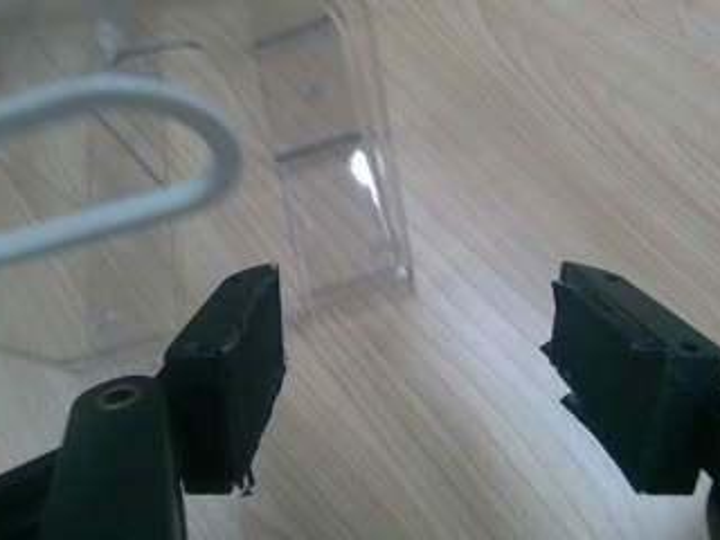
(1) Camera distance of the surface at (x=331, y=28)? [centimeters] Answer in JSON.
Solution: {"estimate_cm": 27}
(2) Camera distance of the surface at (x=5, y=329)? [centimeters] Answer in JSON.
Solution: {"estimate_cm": 22}
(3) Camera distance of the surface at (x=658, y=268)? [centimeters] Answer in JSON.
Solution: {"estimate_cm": 19}
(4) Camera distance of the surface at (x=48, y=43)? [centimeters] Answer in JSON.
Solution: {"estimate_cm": 30}
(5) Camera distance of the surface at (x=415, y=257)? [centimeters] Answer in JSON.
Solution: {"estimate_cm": 20}
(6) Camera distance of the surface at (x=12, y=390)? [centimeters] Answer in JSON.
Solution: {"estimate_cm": 21}
